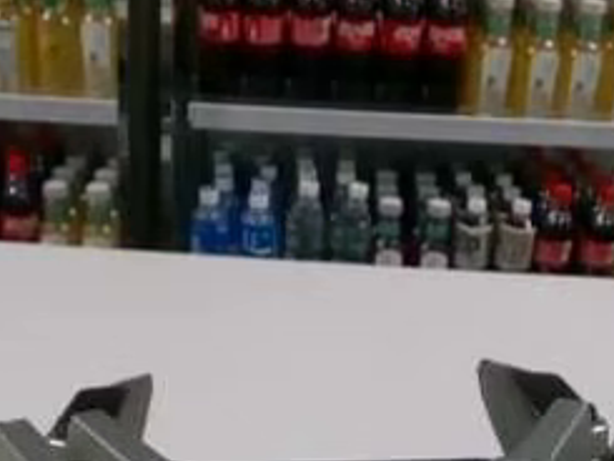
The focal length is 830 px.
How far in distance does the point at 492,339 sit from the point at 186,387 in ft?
0.655

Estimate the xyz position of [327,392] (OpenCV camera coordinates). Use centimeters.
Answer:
(1.1, 9.1, 47.0)

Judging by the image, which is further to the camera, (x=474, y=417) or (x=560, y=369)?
(x=560, y=369)

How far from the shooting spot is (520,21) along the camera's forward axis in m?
1.298

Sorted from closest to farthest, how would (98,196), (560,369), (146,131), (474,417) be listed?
(474,417)
(560,369)
(146,131)
(98,196)

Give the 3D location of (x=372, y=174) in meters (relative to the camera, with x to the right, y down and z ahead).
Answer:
(0.117, -0.103, 1.503)

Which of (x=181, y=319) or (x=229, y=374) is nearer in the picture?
(x=229, y=374)

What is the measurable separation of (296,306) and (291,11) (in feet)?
2.689

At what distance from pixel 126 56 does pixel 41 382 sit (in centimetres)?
80.3

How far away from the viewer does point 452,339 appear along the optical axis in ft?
1.748

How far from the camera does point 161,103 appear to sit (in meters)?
1.221

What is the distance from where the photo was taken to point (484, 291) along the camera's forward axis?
0.600 m

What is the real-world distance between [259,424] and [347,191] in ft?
3.129

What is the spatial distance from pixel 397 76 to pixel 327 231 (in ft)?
0.911

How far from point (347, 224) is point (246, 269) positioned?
0.767 m

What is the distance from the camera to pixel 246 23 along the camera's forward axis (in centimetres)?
127.4

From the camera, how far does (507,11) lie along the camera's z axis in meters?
1.271

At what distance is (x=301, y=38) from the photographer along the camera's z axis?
1284 mm

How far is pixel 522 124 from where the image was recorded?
1.295 m

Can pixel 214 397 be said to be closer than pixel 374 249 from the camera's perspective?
Yes

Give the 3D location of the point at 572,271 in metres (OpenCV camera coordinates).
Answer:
(0.449, 0.069, 1.409)

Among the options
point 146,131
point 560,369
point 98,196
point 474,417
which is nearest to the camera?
point 474,417

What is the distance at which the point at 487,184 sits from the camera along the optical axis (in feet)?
4.856
